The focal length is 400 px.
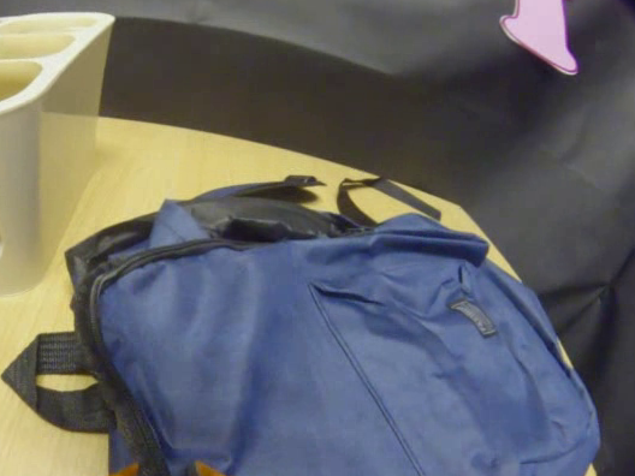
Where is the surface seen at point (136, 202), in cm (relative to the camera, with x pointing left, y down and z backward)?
(18.4, -4.9, -38.7)

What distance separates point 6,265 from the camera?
22.2 cm

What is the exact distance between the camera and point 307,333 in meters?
0.26

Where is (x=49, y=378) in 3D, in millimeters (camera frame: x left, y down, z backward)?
(161, 94, -187)

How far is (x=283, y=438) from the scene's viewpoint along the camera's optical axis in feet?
0.62

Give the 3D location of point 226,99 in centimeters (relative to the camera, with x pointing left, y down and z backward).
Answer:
(11.6, -24.5, -57.0)

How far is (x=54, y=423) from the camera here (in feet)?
0.54

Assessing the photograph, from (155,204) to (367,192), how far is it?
323 millimetres

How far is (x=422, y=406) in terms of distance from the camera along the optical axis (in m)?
0.25

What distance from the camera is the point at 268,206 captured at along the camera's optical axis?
0.34 metres

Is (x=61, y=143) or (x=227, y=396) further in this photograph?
(x=61, y=143)

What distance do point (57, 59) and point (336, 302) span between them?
0.28m

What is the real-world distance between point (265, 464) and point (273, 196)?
345 mm

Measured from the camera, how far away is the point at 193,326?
0.702 ft

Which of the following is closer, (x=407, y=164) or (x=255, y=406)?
(x=255, y=406)

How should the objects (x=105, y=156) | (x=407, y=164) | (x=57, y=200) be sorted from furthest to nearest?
1. (x=407, y=164)
2. (x=105, y=156)
3. (x=57, y=200)

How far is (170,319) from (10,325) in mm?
126

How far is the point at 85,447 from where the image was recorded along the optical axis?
0.16m

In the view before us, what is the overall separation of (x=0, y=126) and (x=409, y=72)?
547 mm

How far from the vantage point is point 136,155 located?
478 millimetres

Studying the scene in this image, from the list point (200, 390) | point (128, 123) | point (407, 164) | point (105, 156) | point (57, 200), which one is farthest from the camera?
point (407, 164)

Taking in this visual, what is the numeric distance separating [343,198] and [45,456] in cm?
47.6

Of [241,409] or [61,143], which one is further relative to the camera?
[61,143]
